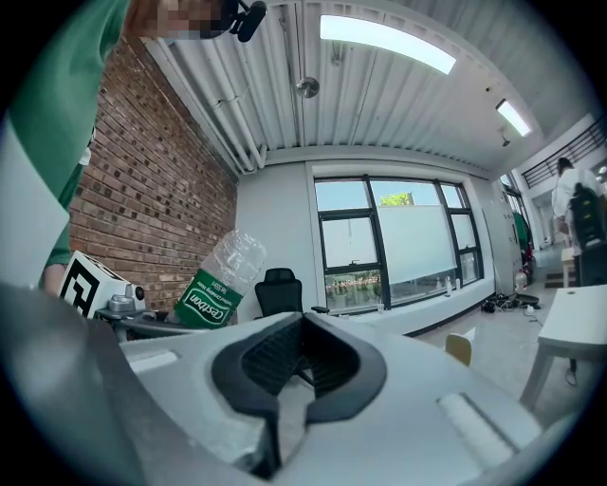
the spot at pixel [345, 212] observed depth: 2.1 m.
distance camera to the spot at pixel [197, 210]: 1.1 m.
the spot at pixel [212, 188] to the spot at pixel [223, 228] dist: 0.5 m.
depth reading for the spot at pixel [223, 228]: 1.5 m.
lens-to-spot at pixel [416, 213] distance: 2.1 m.
deeper object, the spot at pixel [393, 193] vs the spot at pixel [212, 188]: The spot at pixel [393, 193].
estimated depth of the spot at pixel [355, 253]: 2.0 m.
est. distance the spot at pixel [393, 193] to the spot at pixel [345, 212]: 1.0 m.
